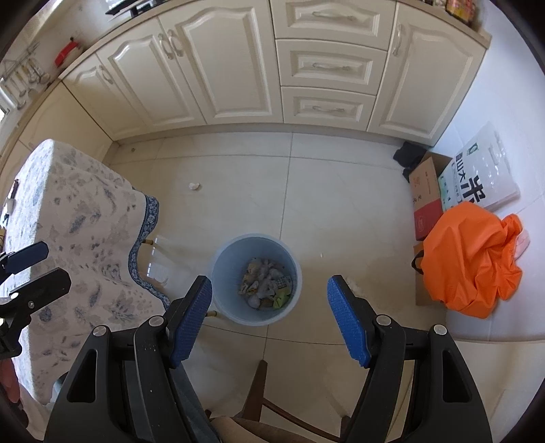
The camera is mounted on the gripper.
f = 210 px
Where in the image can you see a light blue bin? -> column 255, row 279
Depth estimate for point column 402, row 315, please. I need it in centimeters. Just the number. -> 65.1
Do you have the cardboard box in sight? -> Yep.
